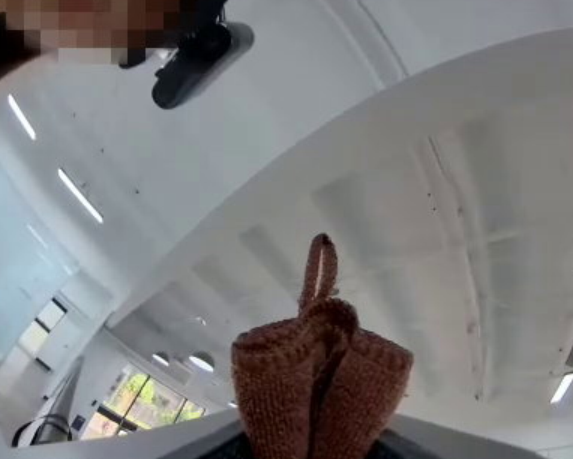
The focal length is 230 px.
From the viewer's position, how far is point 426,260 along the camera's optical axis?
8.337 ft

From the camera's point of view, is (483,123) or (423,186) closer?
(483,123)

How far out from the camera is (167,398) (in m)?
5.818

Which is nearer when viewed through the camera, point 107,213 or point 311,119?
point 311,119

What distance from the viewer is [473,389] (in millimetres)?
3376

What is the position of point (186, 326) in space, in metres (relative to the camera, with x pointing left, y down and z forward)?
(3.169, 2.850, 6.313)

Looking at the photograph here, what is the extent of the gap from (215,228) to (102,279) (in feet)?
17.497

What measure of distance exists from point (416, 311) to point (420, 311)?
0.070 metres

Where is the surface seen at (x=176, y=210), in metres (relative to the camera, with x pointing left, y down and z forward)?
(1.955, -0.397, 3.978)

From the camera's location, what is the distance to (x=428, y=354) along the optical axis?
11.106 ft

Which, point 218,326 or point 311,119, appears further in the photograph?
point 218,326

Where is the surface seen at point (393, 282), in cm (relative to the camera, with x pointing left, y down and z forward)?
(-151.7, 69.7, 294.0)

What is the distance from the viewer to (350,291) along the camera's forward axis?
3357 millimetres

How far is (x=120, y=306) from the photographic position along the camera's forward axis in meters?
3.664

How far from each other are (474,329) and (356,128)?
355.1 centimetres

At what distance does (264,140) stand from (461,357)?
4.829m

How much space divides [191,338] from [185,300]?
7.193ft

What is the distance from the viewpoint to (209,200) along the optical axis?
3.602 metres

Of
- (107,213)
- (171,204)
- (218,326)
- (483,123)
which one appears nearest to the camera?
(483,123)

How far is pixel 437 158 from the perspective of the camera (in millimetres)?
1932

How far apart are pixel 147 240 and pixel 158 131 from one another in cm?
249.2

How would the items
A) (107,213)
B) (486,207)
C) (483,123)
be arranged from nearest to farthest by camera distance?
(483,123), (486,207), (107,213)

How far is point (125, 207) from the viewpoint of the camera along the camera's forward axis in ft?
14.730
